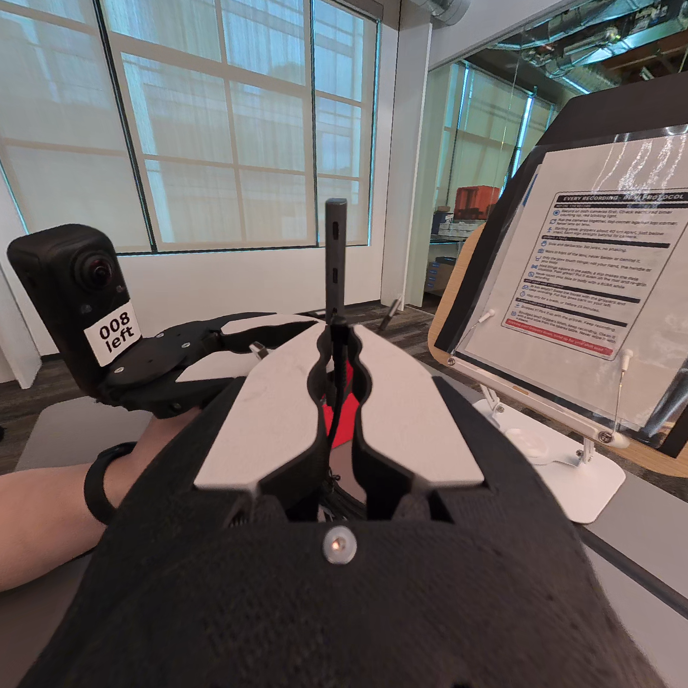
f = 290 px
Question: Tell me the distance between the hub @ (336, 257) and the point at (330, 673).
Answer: It's about 126mm.

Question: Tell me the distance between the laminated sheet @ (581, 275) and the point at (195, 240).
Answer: It's about 2852mm.

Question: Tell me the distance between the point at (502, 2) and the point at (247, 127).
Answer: It's about 2187mm.

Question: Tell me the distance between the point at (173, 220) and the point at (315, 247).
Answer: It's about 1334mm.

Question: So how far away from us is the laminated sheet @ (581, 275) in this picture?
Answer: Depth: 342mm.

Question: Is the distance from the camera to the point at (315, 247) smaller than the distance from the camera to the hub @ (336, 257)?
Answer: no

